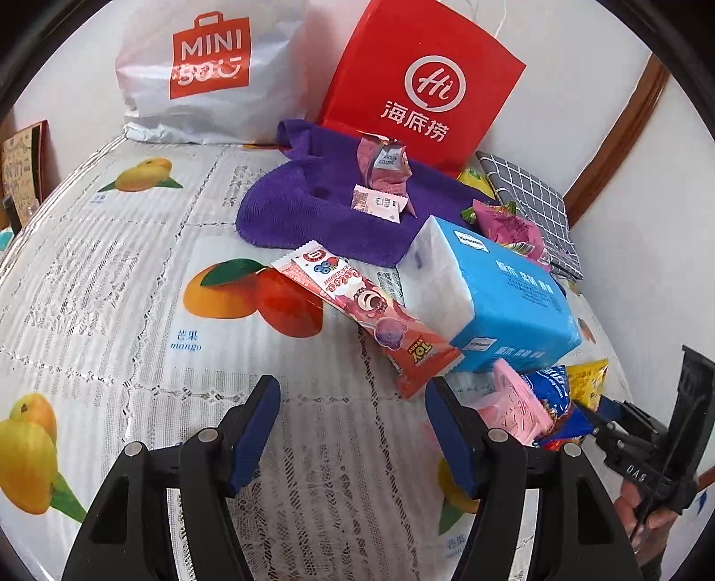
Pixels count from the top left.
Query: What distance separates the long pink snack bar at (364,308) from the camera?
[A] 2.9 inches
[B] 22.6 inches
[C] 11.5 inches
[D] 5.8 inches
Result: D
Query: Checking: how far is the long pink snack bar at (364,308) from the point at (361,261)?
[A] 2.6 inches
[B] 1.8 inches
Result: A
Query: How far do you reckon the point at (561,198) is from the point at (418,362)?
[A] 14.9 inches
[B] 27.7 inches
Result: B
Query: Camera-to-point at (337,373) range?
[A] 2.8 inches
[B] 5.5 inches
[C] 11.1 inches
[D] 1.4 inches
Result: B
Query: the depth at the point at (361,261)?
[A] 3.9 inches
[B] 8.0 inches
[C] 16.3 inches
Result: B
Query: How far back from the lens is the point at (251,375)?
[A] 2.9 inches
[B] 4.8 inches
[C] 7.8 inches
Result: B
